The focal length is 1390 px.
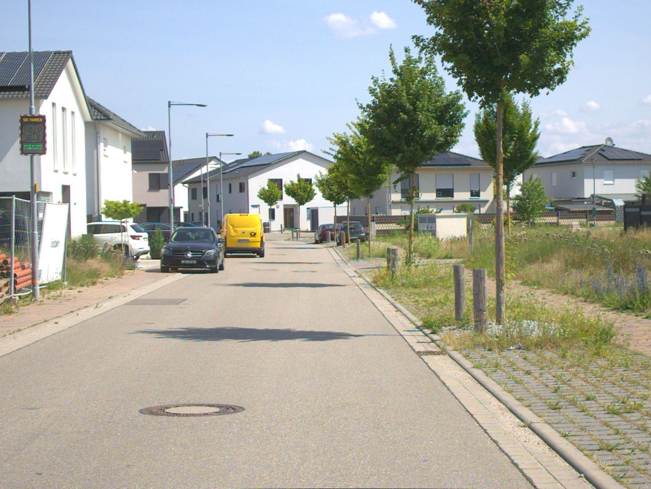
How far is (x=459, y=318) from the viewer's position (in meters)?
20.2

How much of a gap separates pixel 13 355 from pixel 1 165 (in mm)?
29881

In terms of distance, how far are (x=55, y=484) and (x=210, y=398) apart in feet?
13.3

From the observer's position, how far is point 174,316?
74.5ft

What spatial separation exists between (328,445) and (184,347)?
7.72 meters

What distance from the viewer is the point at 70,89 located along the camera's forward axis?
4809cm

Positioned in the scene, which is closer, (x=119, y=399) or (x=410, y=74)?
(x=119, y=399)

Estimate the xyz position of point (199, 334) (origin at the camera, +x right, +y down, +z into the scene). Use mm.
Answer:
(-1726, 1227, 19200)

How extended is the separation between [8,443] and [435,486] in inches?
127

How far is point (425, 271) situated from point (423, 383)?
62.4ft

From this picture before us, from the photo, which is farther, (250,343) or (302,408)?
(250,343)

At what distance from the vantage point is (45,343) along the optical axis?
701 inches

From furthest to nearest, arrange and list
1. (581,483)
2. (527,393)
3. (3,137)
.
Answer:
(3,137) → (527,393) → (581,483)

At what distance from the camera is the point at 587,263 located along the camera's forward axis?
97.6 feet

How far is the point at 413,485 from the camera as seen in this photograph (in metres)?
8.10

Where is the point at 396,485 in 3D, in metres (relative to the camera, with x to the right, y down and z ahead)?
(0.42, 1.41, 8.23)

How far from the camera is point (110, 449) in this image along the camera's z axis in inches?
371

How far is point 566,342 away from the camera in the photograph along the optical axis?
1631 centimetres

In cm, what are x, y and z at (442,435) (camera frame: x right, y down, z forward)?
(85, 137, 1010)

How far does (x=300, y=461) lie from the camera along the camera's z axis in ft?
29.4

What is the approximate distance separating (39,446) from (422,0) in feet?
36.6

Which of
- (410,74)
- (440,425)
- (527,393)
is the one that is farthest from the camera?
(410,74)

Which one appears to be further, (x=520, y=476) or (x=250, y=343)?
(x=250, y=343)
